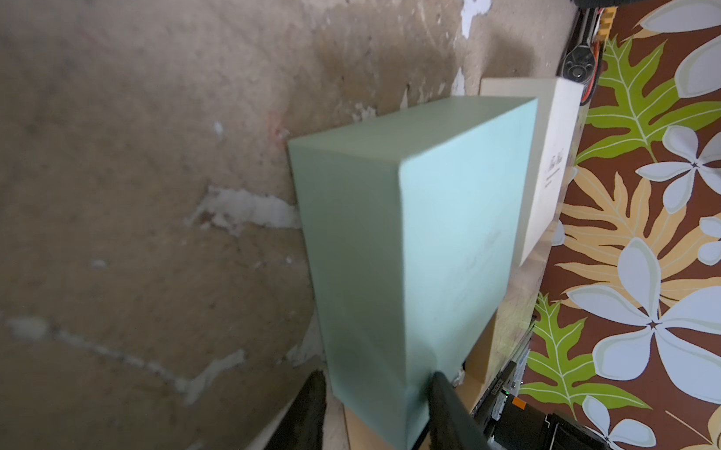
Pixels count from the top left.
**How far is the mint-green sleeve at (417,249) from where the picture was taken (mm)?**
65 mm

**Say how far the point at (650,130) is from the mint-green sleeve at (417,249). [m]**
0.713 m

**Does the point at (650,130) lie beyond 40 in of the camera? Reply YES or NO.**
NO

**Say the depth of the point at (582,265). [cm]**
58.1 cm

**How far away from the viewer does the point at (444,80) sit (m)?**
0.123 m

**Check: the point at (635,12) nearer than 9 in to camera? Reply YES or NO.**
NO

